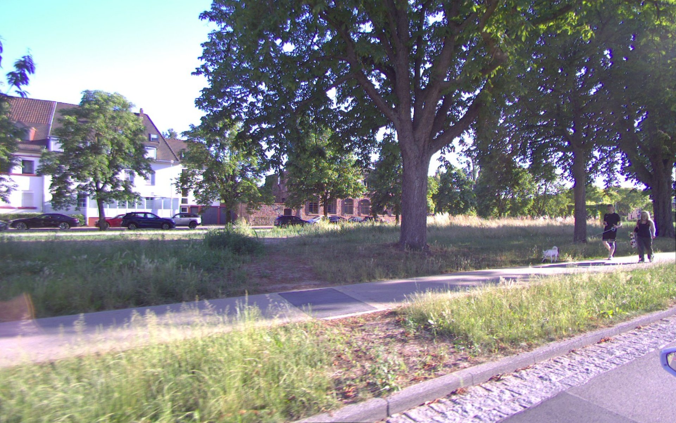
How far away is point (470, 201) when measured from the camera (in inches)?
1814

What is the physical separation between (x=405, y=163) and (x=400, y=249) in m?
2.50

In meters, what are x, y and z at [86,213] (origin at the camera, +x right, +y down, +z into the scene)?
(-27.33, -0.12, 37.22)

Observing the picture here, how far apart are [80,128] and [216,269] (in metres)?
25.5

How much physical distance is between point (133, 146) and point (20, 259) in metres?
24.3

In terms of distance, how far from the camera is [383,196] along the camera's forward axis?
40752 mm

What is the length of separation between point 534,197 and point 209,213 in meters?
51.9

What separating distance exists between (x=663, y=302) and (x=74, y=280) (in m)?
9.82

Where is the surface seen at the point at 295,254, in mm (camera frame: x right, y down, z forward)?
(-1186, 1016, 9131)

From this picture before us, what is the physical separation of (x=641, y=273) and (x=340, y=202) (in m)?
46.3

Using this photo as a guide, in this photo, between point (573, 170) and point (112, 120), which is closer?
point (573, 170)

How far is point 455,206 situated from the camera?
46116 mm

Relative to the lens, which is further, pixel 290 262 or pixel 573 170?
pixel 573 170

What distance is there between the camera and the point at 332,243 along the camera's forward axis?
39.4 ft

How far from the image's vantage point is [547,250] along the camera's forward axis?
1067cm

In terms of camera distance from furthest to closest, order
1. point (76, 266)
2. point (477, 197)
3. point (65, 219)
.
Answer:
1. point (477, 197)
2. point (65, 219)
3. point (76, 266)

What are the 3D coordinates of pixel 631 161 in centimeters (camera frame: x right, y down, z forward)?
(1810, -310, 2154)

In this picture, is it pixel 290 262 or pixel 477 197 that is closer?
pixel 290 262

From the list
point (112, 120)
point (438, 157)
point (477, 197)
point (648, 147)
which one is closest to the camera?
point (438, 157)

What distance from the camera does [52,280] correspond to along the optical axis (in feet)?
18.0

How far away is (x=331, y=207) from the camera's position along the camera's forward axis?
53254mm

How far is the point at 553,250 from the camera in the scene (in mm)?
10813

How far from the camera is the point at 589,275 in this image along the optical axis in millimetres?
7567
